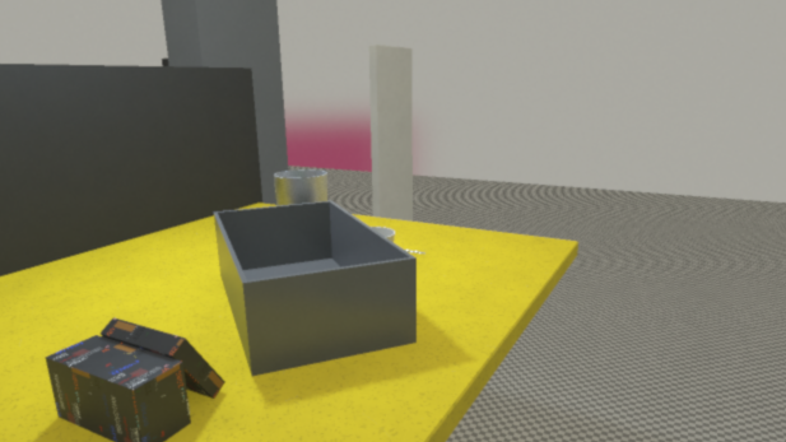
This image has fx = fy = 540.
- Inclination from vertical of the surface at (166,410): 0 degrees
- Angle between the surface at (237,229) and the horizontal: 90 degrees
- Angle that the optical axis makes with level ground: 14 degrees
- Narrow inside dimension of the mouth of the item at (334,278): 180 millimetres
